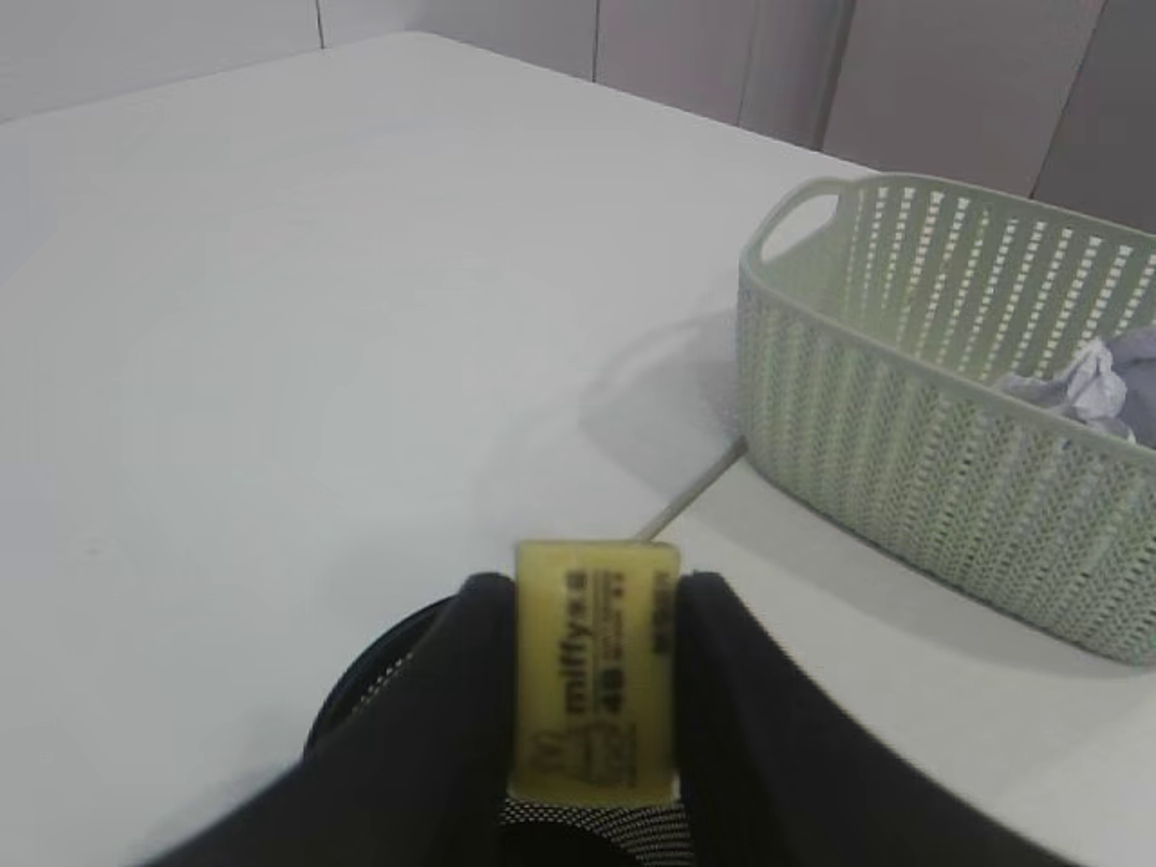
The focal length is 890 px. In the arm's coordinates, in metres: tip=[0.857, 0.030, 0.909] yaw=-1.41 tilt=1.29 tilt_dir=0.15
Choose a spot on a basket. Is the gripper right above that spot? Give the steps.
Basket: at (938, 436)
Going straight down, the gripper lands at: (596, 638)
Error right in the image ≈ 0.120 m
Error up in the image ≈ 0.152 m
Image right, in the arm's axes = (cos(yaw), sin(yaw)) = (cos(-1.41), sin(-1.41)) = (0.160, -0.987)
Image up, in the arm's axes = (-sin(yaw), cos(yaw)) = (0.987, 0.160)
Move = error right × image right + error up × image up = 0.120 × (0.160, -0.987) + 0.152 × (0.987, 0.160) = (0.169, -0.094) m
Target = tip + move = (0.857, 0.030) + (0.169, -0.094) = (1.026, -0.064) m
Length of the move = √(0.169² + (-0.094)²) = 0.193 m
Lined up (within 0.02 m)? 0.193 ≥ 0.02, so no
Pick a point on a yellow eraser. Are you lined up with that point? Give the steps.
Yellow eraser: at (596, 696)
Going straight down, the gripper lands at: (596, 638)
Error right in the image ≈ 0.000 m
Error up in the image ≈ -0.011 m
Image right, in the arm's axes = (cos(yaw), sin(yaw)) = (cos(-1.41), sin(-1.41)) = (0.160, -0.987)
Image up, in the arm's axes = (-sin(yaw), cos(yaw)) = (0.987, 0.160)
Move = error right × image right + error up × image up = 0.000 × (0.160, -0.987) + (-0.011) × (0.987, 0.160) = (-0.011, -0.002) m
Target = tip + move = (0.857, 0.030) + (-0.011, -0.002) = (0.846, 0.028) m
Length of the move = √((-0.011)² + (-0.002)²) = 0.011 m
Lined up (within 0.02 m)? 0.011 < 0.02, so yes
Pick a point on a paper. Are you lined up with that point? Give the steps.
Paper: at (1091, 385)
Going straight down, the gripper lands at: (596, 638)
Error right in the image ≈ 0.178 m
Error up in the image ≈ 0.176 m
Image right, in the arm's axes = (cos(yaw), sin(yaw)) = (cos(-1.41), sin(-1.41)) = (0.160, -0.987)
Image up, in the arm's axes = (-sin(yaw), cos(yaw)) = (0.987, 0.160)
Move = error right × image right + error up × image up = 0.178 × (0.160, -0.987) + 0.176 × (0.987, 0.160) = (0.202, -0.148) m
Target = tip + move = (0.857, 0.030) + (0.202, -0.148) = (1.059, -0.118) m
Length of the move = √(0.202² + (-0.148)²) = 0.250 m
Lined up (within 0.02 m)? 0.250 ≥ 0.02, so no
